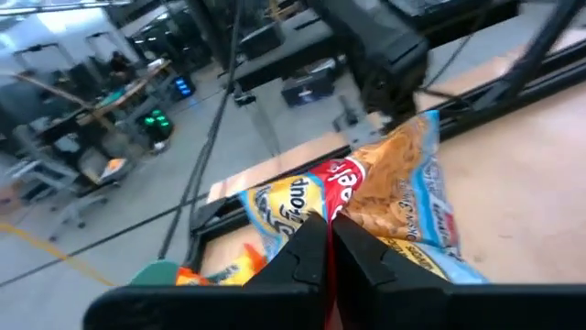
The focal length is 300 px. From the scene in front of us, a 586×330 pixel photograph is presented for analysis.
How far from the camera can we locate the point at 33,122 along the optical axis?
3242mm

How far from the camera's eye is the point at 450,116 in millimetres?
431

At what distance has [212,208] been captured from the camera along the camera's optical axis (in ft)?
1.68

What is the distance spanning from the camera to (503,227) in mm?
287

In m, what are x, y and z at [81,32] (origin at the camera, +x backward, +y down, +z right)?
(-4.212, -1.944, -3.081)

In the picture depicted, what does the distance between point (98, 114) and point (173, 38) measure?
2361mm

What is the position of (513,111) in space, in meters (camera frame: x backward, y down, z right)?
(-0.410, -0.079, 0.304)

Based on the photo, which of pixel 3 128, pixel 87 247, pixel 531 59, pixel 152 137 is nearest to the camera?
pixel 531 59

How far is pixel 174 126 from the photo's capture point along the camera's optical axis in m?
4.59

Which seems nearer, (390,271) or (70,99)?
(390,271)

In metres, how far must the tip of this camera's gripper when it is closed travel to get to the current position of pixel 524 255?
0.25

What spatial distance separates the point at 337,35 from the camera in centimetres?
42.7

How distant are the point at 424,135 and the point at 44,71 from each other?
4.91 metres

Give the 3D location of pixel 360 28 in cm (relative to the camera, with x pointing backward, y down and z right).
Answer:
(-39.7, -18.7, 8.7)

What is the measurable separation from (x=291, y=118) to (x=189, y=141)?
1.46m

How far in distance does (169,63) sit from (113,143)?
7.390ft

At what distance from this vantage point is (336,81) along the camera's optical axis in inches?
120.25

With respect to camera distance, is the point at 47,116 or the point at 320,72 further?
the point at 47,116

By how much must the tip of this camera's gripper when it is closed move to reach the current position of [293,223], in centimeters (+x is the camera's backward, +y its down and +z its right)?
(-0.1, 0.1, -1.1)

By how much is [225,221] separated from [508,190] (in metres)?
0.38

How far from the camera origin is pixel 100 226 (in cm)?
285.5

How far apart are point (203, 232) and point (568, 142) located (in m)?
0.49

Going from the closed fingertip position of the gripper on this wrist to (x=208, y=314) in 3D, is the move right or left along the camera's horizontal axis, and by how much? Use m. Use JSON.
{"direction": "left", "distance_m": 0.021}

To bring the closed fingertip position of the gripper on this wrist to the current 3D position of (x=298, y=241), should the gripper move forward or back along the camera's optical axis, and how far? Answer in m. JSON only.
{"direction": "back", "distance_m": 0.031}

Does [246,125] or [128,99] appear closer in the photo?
[246,125]

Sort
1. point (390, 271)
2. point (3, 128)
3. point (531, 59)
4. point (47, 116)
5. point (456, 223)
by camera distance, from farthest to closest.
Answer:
point (47, 116) → point (3, 128) → point (531, 59) → point (456, 223) → point (390, 271)

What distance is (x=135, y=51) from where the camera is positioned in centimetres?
495.1
